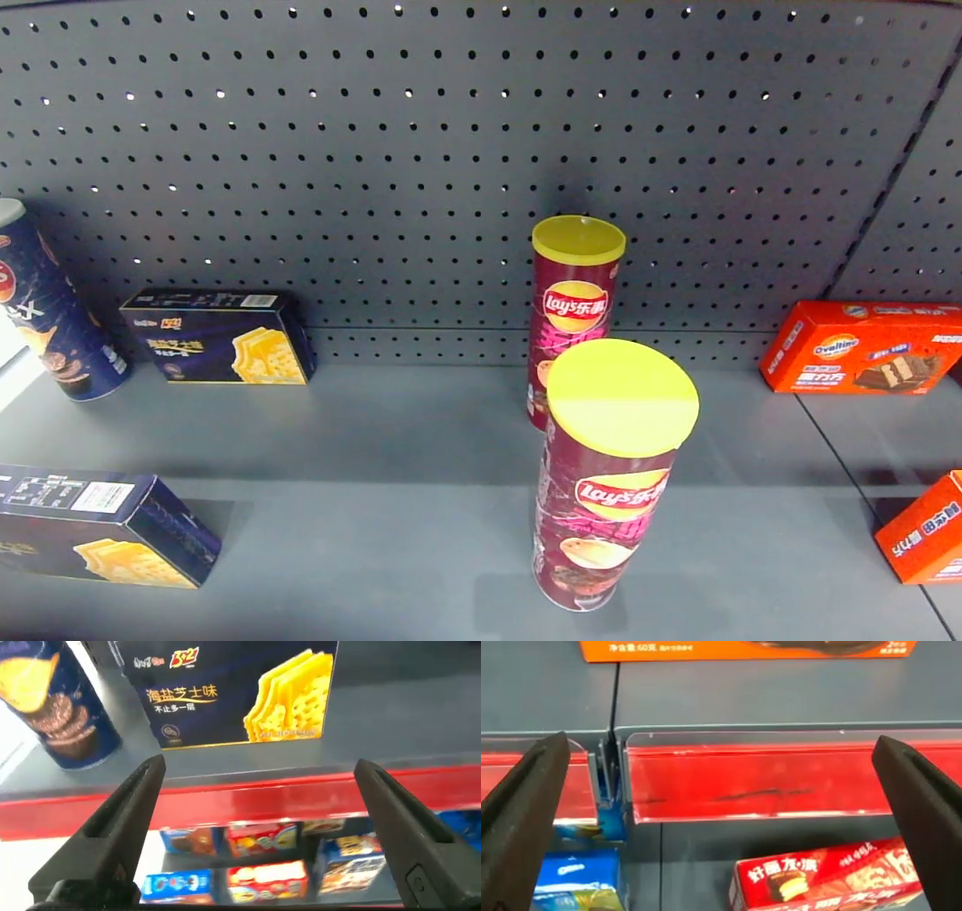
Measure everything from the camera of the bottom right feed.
The point at (669,846) is less than 30cm from camera, true?

nope

Determine whether the point at (537,807) is positioned farther from the camera than the point at (746,811).

nope

Depth reading at the point at (592,692)?

around 20cm

